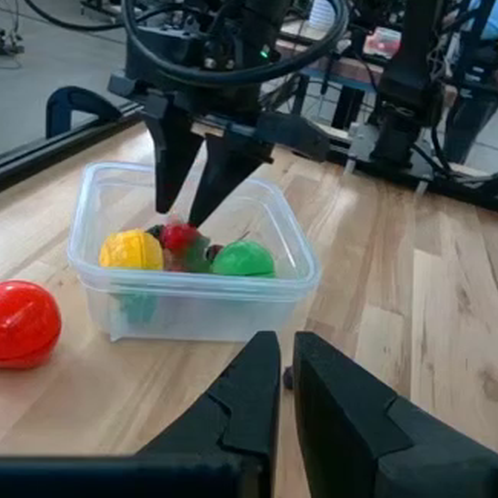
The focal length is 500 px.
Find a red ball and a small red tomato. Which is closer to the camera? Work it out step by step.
Red ball: at (11, 317), depth ≈ 27.9 cm
Small red tomato: at (178, 235), depth ≈ 36.9 cm
Comparison: 27.9 < 36.9
Answer: red ball
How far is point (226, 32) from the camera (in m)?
0.313
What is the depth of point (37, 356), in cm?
29.0
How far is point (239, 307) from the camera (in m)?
0.321
